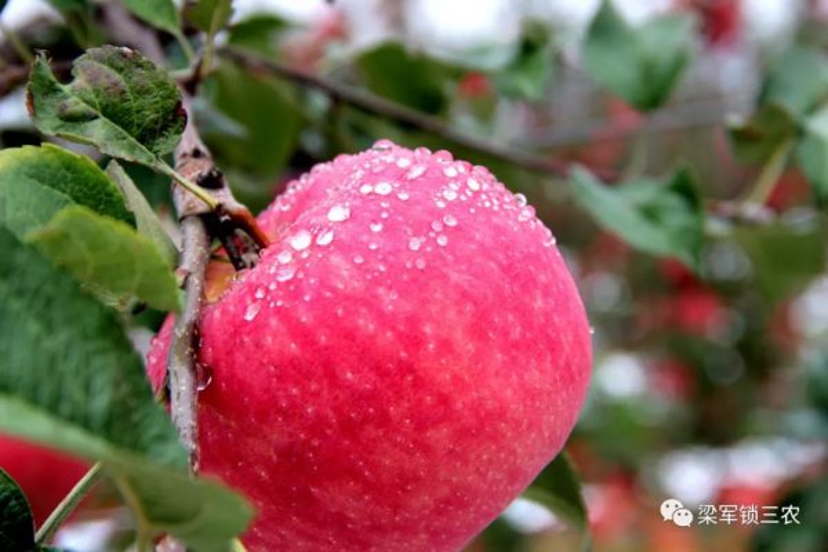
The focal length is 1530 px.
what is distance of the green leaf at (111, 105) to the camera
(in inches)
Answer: 10.9 inches
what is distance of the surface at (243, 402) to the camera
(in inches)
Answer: 10.5 inches
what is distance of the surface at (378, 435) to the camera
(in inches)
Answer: 10.4 inches
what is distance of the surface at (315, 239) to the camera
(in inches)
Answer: 10.9 inches
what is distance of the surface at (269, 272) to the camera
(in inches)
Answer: 10.8 inches
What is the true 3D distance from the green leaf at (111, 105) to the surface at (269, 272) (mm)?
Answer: 42 millimetres
